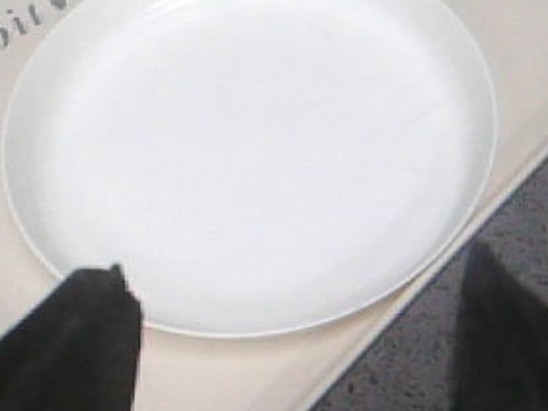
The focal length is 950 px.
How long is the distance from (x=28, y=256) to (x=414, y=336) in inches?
5.53

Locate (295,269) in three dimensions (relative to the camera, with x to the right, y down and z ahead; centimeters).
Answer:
(0.8, 2.2, 33.7)

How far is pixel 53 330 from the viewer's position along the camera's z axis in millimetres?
100

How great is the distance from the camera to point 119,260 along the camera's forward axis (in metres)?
0.34

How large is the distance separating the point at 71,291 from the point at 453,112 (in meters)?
0.27

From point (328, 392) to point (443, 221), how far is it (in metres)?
0.07

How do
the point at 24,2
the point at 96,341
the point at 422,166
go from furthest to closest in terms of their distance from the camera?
the point at 24,2 > the point at 422,166 > the point at 96,341

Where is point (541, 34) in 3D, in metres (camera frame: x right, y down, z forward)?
(0.111, -0.071, 0.391)

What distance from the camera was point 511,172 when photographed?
1.158ft

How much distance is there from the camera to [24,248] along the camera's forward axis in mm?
353

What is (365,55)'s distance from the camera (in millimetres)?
387

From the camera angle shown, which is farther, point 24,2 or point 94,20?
point 24,2

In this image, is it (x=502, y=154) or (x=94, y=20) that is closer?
(x=502, y=154)

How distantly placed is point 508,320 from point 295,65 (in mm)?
292

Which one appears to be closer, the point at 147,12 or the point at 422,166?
the point at 422,166

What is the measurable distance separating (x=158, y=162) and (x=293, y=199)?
5.5cm

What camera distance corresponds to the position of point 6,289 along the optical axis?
1.130 ft

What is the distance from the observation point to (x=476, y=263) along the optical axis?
120 millimetres

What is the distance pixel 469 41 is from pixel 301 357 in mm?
139

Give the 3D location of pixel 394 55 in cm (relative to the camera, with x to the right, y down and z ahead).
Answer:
(4.9, -6.1, 38.5)

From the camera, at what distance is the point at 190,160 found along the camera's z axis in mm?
365

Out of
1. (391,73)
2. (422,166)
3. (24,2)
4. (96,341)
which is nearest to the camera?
(96,341)

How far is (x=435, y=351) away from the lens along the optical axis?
0.32 m
